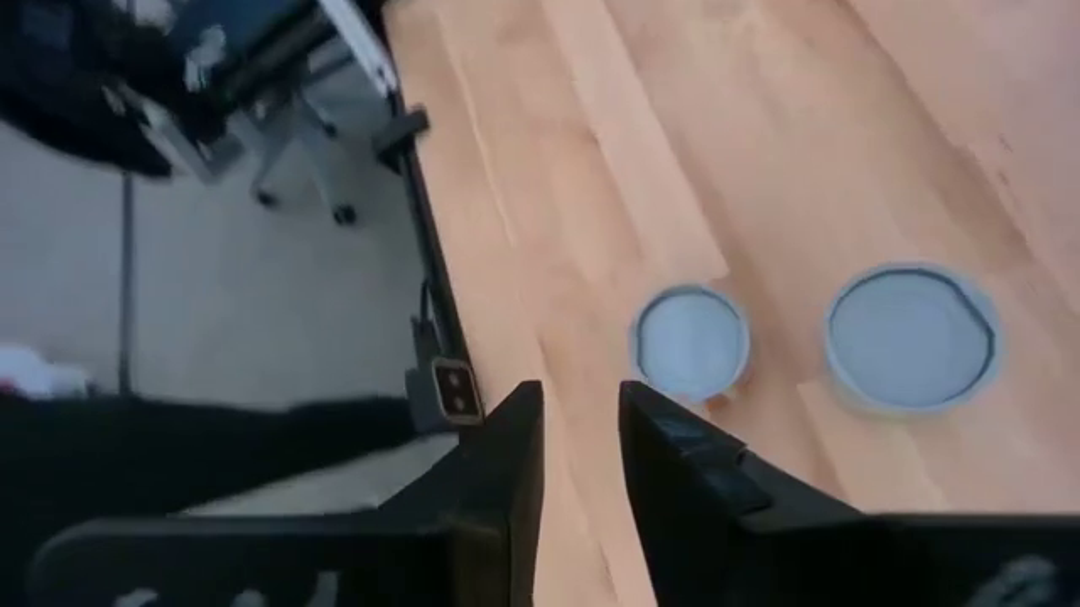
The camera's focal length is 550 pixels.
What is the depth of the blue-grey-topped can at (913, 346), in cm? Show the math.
Real size ≈ 6.4 cm
Opposite edges: (913, 263), (913, 412)
Size in the image = 412 − 263 = 149 px
Depth = focal length × real size ÷ size in the image = 550 × 6.4 ÷ 149 = 23.6 cm
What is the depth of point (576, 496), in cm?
35.6
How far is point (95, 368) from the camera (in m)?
2.13
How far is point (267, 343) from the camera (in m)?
1.74
